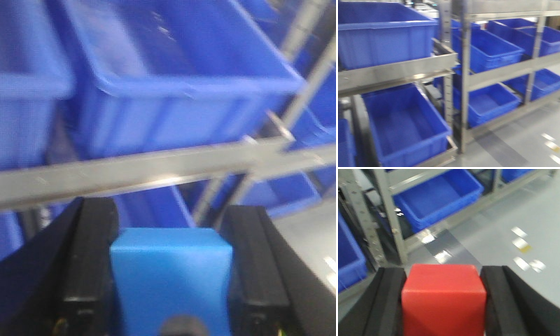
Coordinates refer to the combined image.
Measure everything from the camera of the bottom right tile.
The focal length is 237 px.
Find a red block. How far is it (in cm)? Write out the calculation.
Location: (443, 304)
Endpoints: (402, 302), (486, 302)
Apparent span = 486 - 402 = 84 px
Real span ~ 3.5 cm
Distance from the camera = focal length * real span / apparent span = 237 * 3.5 / 84 = 9.9 cm
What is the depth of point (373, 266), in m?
1.06
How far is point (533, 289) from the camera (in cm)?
9.6
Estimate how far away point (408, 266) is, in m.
1.24
